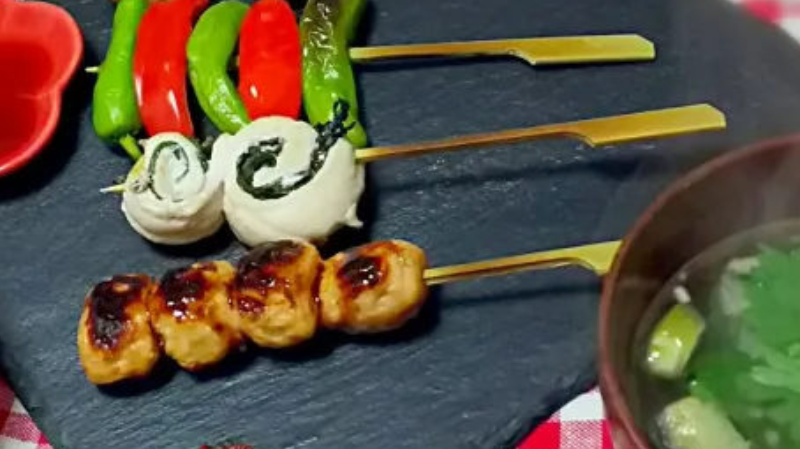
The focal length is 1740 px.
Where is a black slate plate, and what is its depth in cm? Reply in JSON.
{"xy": [444, 205], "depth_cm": 49.4}
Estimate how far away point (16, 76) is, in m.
0.533
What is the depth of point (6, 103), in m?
0.527
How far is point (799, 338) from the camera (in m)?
0.397
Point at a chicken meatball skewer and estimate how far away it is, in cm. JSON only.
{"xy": [274, 303], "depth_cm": 45.4}
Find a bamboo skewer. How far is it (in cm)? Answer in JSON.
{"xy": [582, 131], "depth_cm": 49.0}
